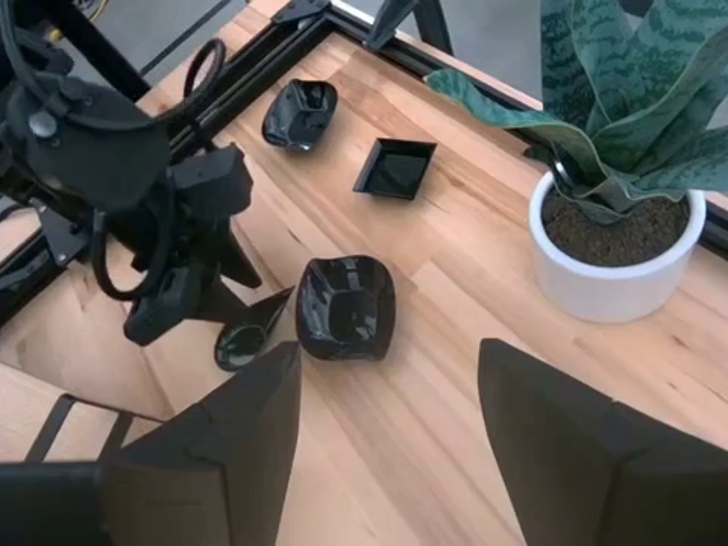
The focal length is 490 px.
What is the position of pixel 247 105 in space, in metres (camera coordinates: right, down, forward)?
(-0.140, -0.203, 0.591)

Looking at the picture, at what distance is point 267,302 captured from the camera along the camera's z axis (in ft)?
1.41

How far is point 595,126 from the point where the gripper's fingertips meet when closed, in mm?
191

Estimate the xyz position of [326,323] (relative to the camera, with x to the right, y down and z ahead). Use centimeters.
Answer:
(-2.9, 3.9, 37.6)

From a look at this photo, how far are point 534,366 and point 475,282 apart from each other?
11.88 inches

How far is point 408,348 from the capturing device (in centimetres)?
38.1

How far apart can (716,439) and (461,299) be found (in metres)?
0.18

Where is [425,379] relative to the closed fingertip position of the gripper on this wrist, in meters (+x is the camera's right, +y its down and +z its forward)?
(0.038, 0.060, 0.256)

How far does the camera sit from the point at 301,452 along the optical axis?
372 mm

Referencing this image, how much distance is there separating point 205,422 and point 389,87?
50.6cm

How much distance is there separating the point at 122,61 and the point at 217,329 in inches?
46.66

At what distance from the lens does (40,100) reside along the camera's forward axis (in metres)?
0.24

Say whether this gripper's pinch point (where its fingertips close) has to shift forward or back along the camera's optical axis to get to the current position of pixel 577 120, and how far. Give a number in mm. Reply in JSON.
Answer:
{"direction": "forward", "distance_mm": 143}

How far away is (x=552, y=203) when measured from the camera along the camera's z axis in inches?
12.42

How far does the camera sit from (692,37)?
0.22m

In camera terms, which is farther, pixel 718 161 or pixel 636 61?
pixel 636 61

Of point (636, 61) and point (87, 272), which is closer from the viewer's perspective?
point (636, 61)

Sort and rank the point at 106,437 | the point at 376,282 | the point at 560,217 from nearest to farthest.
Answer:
the point at 106,437
the point at 560,217
the point at 376,282

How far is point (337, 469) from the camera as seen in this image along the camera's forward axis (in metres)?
0.36

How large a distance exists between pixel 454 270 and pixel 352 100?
242 mm

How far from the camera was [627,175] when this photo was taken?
0.804 ft

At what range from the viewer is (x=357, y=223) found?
453mm

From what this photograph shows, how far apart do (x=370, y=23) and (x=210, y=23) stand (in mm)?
2246

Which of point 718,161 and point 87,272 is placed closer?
point 718,161

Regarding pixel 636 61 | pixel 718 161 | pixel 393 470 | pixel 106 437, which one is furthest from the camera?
pixel 393 470

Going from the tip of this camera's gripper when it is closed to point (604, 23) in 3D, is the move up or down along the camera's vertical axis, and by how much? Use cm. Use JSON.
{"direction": "up", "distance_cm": 13.0}

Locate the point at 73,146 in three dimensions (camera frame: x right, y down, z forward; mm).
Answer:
(-150, -65, 248)
